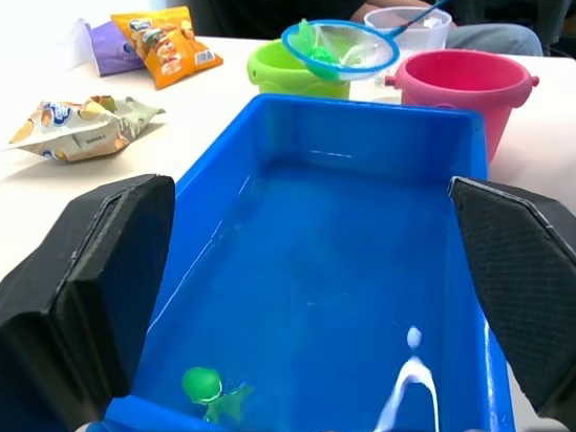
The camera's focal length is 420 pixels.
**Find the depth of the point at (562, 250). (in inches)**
2.4 inches

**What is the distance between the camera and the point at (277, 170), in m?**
0.377 metres

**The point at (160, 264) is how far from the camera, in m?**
0.085 metres

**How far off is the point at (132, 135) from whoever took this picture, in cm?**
45.7 centimetres

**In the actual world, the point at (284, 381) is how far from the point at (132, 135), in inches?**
13.8 inches

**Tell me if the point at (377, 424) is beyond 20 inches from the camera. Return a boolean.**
False

